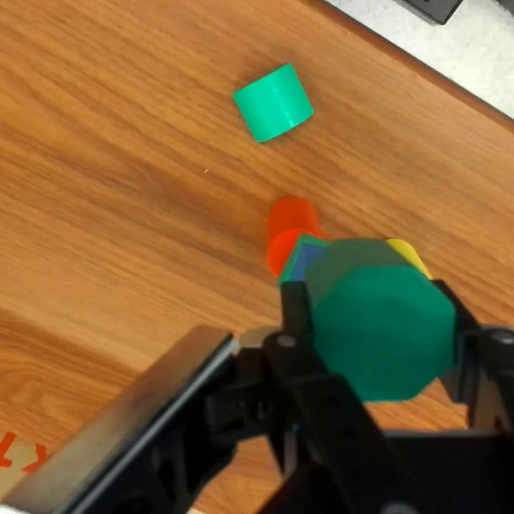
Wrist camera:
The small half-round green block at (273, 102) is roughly 3.6 cm across.
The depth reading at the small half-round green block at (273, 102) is 27.9 cm.
